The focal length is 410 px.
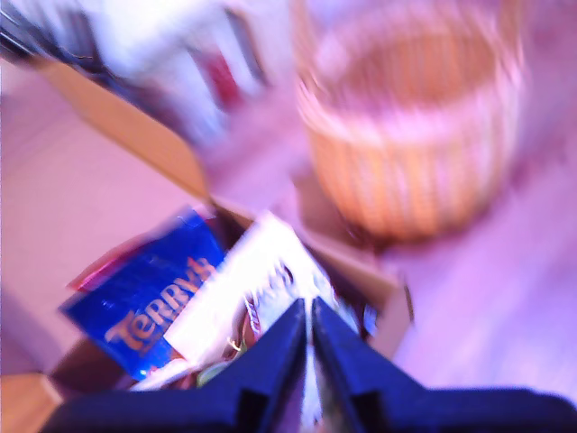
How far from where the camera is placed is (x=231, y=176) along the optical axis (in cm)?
50.2

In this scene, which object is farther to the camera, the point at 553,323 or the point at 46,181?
the point at 46,181

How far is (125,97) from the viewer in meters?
0.512

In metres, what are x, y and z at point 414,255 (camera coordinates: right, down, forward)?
(0.101, 0.029, 0.346)

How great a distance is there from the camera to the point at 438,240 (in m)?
0.347

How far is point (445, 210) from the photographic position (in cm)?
34.1

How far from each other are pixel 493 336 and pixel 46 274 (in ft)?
1.175

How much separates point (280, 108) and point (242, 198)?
0.169 m

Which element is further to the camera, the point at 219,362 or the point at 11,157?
the point at 11,157

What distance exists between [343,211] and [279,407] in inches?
12.08

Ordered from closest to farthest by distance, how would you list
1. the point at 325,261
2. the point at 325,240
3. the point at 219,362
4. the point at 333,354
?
the point at 333,354 → the point at 219,362 → the point at 325,261 → the point at 325,240

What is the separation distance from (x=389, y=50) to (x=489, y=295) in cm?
27.8

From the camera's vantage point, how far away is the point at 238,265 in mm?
299

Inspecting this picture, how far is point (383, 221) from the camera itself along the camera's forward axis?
36.0cm

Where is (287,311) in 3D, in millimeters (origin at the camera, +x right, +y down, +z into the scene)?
(-2, 26, 119)

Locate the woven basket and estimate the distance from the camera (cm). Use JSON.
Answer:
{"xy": [415, 136], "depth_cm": 28.4}

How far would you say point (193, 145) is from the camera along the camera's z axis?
57.2 centimetres

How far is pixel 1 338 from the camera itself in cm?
31.9
